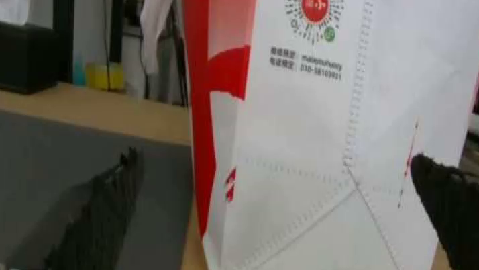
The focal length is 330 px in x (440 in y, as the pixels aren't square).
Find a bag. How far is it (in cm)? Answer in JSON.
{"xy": [346, 122], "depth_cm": 25.4}
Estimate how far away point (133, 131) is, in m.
0.586
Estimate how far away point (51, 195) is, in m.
0.359
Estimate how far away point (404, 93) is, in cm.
25.5
